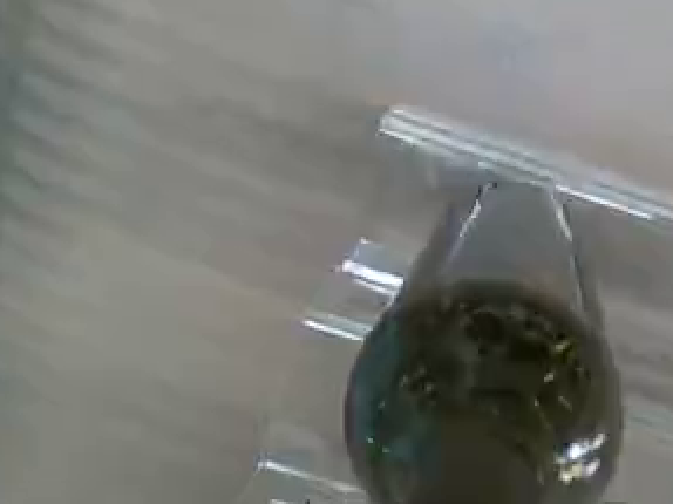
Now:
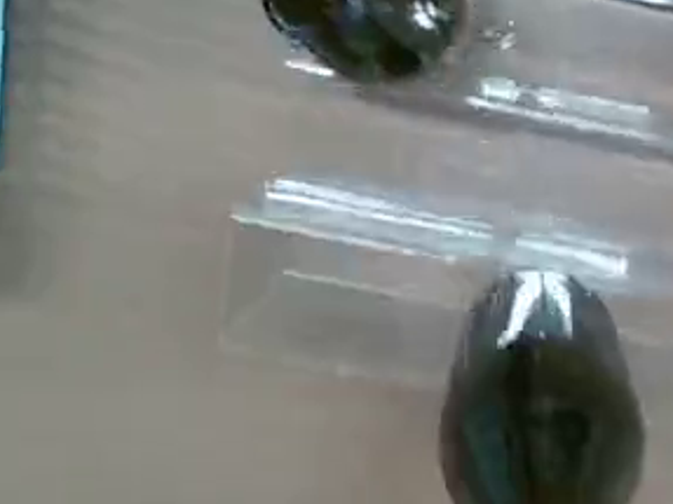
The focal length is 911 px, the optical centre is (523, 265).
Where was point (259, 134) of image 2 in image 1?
[259, 341]
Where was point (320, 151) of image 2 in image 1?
[332, 370]
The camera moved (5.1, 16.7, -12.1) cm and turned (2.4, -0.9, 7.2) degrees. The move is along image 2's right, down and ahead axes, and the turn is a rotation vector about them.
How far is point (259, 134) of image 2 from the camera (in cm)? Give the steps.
In image 1: (259, 341)
Lens distortion: small
Without the rotation = (259, 341) rotated by (-2.4, 0.9, -7.2) degrees = (287, 411)
Disparity in y = 411 - 134 = 277 px
Pixels from centre = 411 - 265 = 146 px
Depth = (focal length * move down - pixels from centre * move ahead) / disparity = (911 * 16.7 - 146 * (-12.1)) / 277 = (15213.7 - (-1766.6)) / 277 = 16980.3 / 277 = 61.3 cm
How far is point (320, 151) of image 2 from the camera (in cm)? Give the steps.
In image 1: (332, 370)
Lens distortion: small
Without the rotation = (332, 370) rotated by (-2.4, 0.9, -7.2) degrees = (363, 431)
Disparity in y = 431 - 151 = 280 px
Pixels from centre = 431 - 265 = 166 px
Depth = (focal length * move down - pixels from centre * move ahead) / disparity = (911 * 16.7 - 166 * (-12.1)) / 280 = (15213.7 - (-2008.6)) / 280 = 17222.3 / 280 = 61.5 cm
